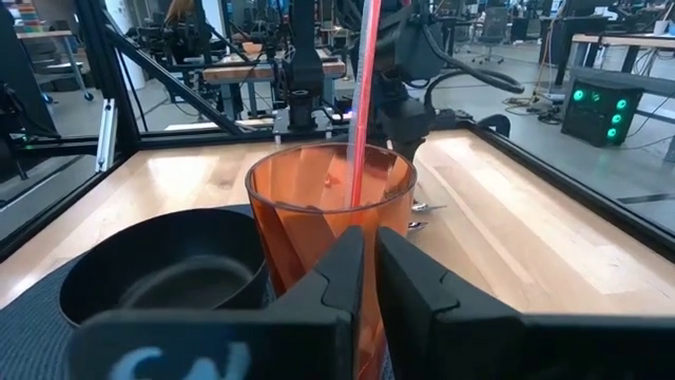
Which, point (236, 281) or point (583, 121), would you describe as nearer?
point (236, 281)

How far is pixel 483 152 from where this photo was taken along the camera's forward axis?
2.209ft

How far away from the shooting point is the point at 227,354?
3.5 centimetres

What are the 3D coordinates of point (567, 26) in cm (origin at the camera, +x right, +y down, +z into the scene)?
(241.3, -168.9, 351.9)

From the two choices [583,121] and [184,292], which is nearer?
[184,292]

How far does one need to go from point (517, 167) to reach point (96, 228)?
2.185 feet

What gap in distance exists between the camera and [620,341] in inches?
1.37

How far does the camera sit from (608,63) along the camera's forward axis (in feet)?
11.289

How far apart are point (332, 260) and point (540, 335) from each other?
4.8 centimetres

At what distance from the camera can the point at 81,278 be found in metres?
0.279

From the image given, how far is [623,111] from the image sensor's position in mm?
2896

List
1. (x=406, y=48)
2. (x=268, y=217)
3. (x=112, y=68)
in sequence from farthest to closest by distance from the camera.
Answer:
(x=112, y=68) → (x=406, y=48) → (x=268, y=217)

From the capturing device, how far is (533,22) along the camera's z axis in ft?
14.548

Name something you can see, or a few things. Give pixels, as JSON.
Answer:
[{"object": "pink straw-like stick", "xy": [362, 95]}]

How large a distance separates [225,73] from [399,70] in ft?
6.419

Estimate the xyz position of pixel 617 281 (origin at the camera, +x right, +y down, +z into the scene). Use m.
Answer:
(0.279, 0.092, 0.335)

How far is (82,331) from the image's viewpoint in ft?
0.111

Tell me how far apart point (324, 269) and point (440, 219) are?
407 mm
